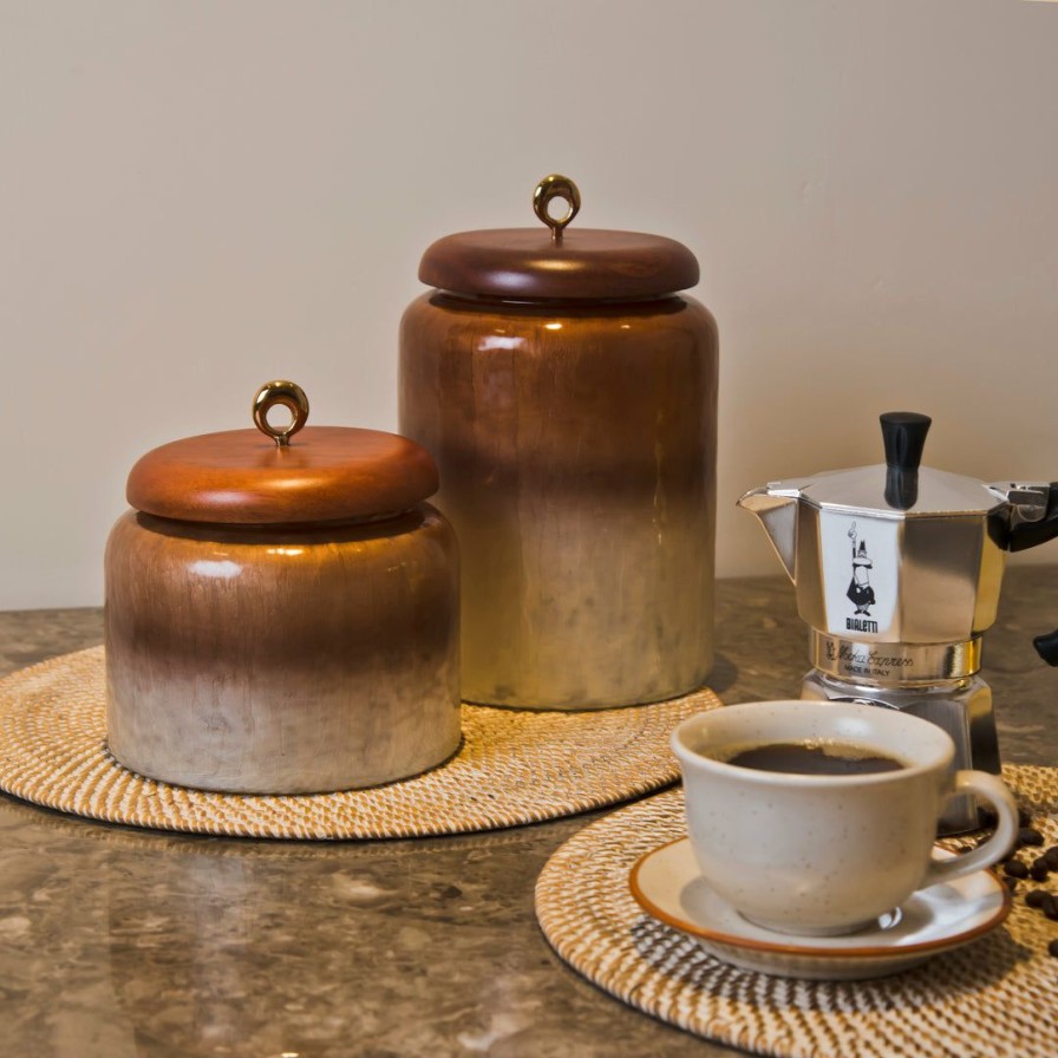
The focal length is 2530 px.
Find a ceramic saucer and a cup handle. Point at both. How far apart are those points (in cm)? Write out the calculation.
Ceramic saucer: at (818, 954), depth ≈ 85.0 cm
Cup handle: at (993, 842), depth ≈ 87.3 cm
Gap across the image ≈ 7.2 cm
Depth gap = 87.3 − 85.0 = 2.3 cm
Distance = √(gap across the image² + depth gap²) = √(7.2² + 2.3²) = 7.6 cm
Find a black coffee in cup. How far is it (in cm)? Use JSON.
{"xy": [814, 758], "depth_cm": 90.4}
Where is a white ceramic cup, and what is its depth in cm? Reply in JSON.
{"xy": [825, 816], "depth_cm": 84.2}
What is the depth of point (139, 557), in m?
1.042
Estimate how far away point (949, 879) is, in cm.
88.0
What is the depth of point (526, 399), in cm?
113.3
